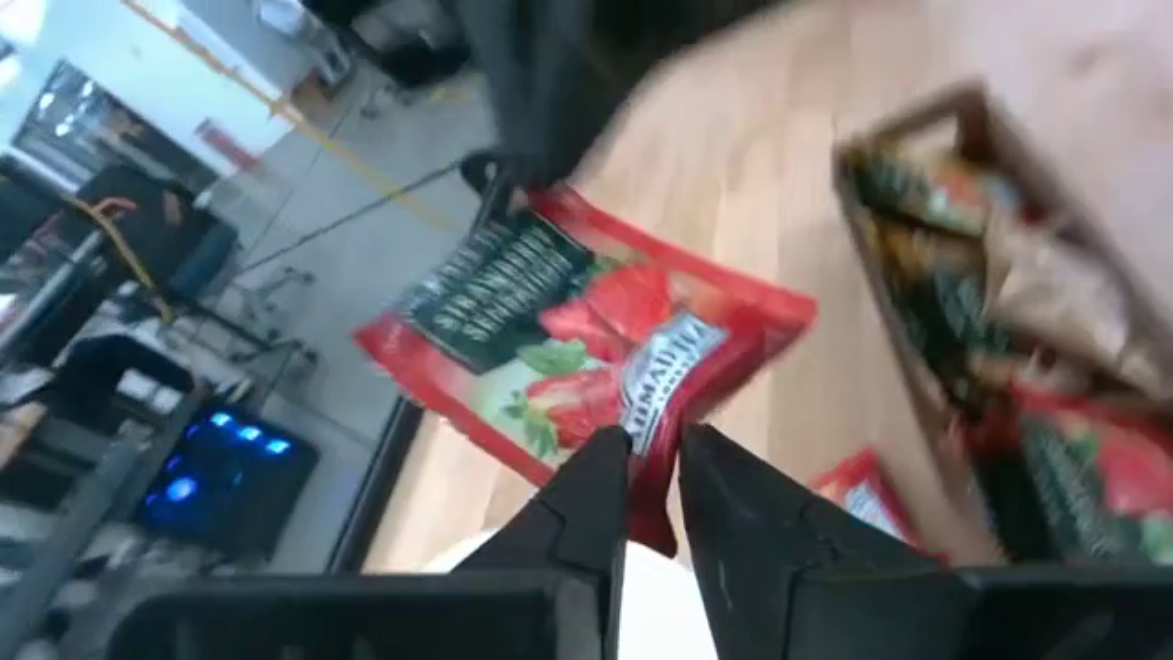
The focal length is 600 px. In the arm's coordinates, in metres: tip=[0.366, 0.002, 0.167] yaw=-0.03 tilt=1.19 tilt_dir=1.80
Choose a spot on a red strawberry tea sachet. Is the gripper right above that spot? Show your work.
Red strawberry tea sachet: pixel (587, 321)
Where the gripper would land: (646, 439)
Gap right in the image ≈ -0.007 m
Gap up in the image ≈ 0.027 m
Image right, in the arm's axes = (cos(yaw), sin(yaw)) = (cos(-0.03), sin(-0.03)) = (1.000, -0.030)
Image up, in the arm's axes = (-sin(yaw), cos(yaw)) = (0.030, 1.000)
Move = gap right · image right + gap up · image up = -0.007 · (1.000, -0.030) + 0.027 · (0.030, 1.000) = (-0.006, 0.027) m
Target = tip + move = (0.366, 0.002) + (-0.006, 0.027) = (0.360, 0.029) m
Distance to move = √((-0.006)² + 0.027²) = 0.028 m
Lined up (within 0.02 m)? 0.028 ≥ 0.02, so no
